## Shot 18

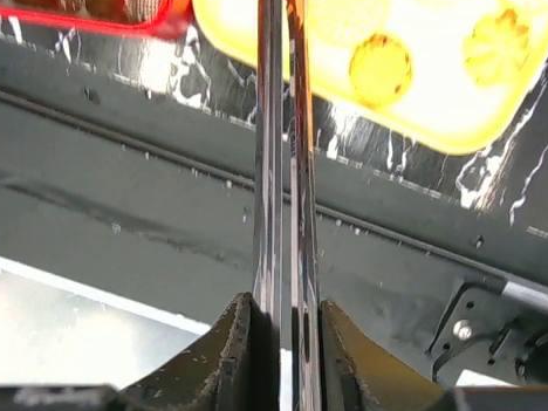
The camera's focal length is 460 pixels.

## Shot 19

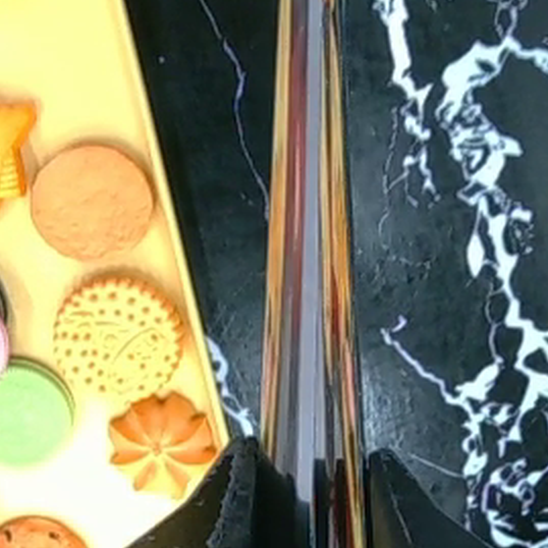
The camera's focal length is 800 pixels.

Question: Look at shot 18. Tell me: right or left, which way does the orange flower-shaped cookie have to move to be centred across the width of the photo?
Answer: Left

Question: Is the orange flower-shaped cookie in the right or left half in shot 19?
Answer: Left

